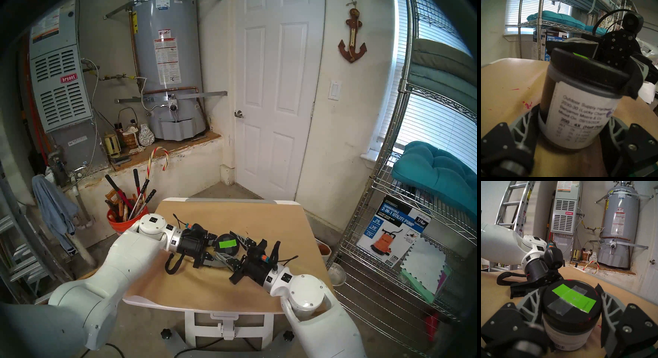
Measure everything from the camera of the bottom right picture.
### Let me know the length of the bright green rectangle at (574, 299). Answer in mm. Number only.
47

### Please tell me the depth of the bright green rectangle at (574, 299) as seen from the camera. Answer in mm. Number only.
94

